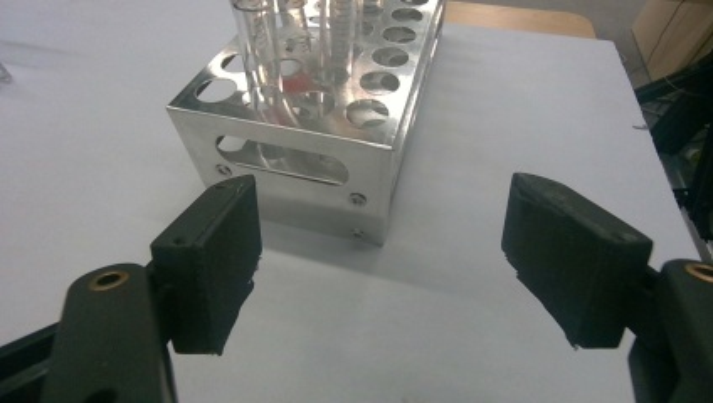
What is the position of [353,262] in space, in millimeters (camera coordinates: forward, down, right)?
(192, 32, -1)

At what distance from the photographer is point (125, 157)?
24.3cm

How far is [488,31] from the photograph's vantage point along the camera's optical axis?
0.35m

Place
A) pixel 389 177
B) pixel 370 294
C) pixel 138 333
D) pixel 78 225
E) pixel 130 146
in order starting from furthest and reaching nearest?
pixel 130 146 > pixel 78 225 > pixel 370 294 > pixel 389 177 > pixel 138 333

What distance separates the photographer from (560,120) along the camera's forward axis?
10.53 inches

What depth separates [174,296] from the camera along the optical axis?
0.07m

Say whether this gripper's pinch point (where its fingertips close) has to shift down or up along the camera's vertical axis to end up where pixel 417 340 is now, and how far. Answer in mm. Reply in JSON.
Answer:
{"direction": "down", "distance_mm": 57}

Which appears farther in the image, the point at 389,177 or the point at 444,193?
the point at 444,193

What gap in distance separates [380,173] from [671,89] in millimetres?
1356

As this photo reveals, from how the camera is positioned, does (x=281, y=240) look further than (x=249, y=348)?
Yes

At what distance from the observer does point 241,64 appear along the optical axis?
0.18m

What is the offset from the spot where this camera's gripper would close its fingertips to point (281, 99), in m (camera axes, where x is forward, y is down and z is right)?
(0.049, -0.051, -0.042)

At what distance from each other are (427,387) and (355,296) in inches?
2.03

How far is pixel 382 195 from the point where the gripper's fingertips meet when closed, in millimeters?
54

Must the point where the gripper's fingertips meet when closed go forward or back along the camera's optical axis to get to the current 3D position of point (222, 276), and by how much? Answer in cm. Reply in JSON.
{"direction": "back", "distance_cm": 3.6}

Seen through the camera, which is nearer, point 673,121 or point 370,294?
point 370,294

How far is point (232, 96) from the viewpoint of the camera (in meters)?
0.16

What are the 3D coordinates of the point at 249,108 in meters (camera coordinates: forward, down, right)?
(0.158, -0.040, -0.046)

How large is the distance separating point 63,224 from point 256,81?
0.477 feet

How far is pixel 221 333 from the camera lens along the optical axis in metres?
0.07

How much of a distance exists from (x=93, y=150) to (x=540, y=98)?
0.33 metres

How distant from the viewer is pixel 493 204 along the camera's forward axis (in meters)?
0.22

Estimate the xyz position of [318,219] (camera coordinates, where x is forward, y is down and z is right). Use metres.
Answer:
(0.194, 0.009, -0.020)

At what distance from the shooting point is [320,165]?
16.7cm

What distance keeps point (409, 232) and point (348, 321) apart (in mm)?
61

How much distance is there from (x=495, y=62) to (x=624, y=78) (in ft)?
0.35

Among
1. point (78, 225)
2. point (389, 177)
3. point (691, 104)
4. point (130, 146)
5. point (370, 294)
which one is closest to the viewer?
point (389, 177)
